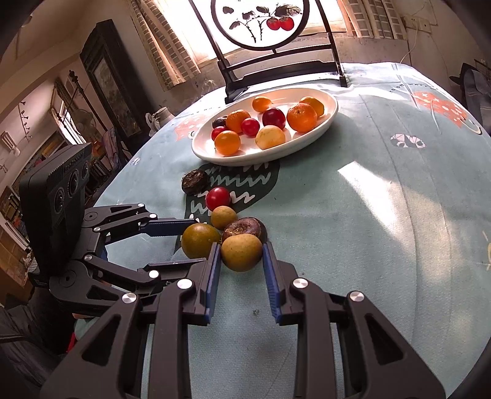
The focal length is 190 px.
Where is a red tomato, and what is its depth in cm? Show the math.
Position in the image: (218, 195)
Edges: (205, 202), (229, 193)
Apparent span = √((229 − 205)² + (202 − 193)²) = 26 px
Physical span ≈ 2.9 cm
Distance = focal length × physical span / apparent span = 190 × 2.9 / 26 = 21.2 cm
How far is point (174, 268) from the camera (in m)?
0.132
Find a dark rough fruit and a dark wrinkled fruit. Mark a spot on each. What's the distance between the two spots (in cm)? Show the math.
Dark rough fruit: pixel (195, 180), depth ≈ 25.8 cm
Dark wrinkled fruit: pixel (253, 226), depth ≈ 16.3 cm
Difference in the image plane ≈ 9.1 cm
Depth difference = 25.8 − 16.3 = 9.5 cm
Straight-line distance = √(difference in the image plane² + depth difference²) = √(9.1² + 9.5²) = 13.2 cm
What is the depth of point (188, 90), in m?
1.265
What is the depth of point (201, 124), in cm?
46.6
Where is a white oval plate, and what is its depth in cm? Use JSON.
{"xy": [249, 154], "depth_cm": 21.1}
